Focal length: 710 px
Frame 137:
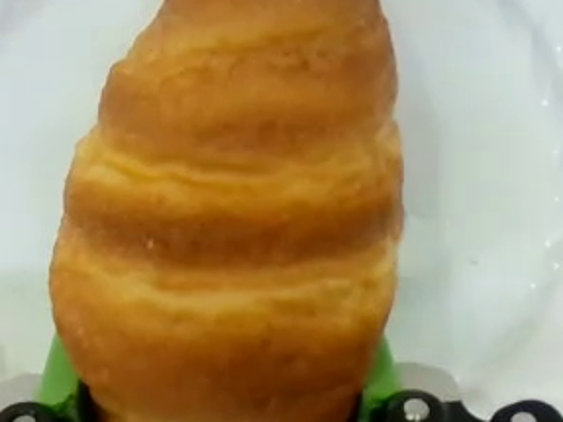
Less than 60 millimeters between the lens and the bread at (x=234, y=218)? No.
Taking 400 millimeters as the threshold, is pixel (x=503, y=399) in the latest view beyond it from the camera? No.
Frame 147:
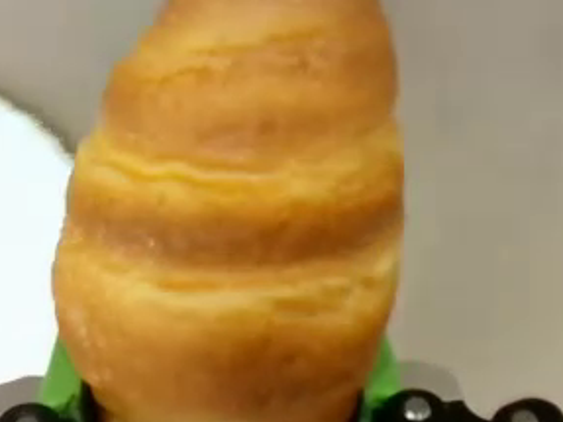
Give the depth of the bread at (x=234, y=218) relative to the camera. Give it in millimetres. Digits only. 100
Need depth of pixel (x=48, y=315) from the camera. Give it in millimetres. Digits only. 419
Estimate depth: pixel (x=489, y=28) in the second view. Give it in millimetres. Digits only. 378
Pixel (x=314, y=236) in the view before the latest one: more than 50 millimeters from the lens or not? Yes.
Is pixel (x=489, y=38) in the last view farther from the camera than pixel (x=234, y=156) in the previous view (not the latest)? Yes.
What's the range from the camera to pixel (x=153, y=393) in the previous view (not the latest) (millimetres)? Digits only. 106
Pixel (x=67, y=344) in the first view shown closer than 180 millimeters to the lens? Yes.
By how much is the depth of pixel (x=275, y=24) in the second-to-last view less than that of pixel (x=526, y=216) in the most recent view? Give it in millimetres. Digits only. 326
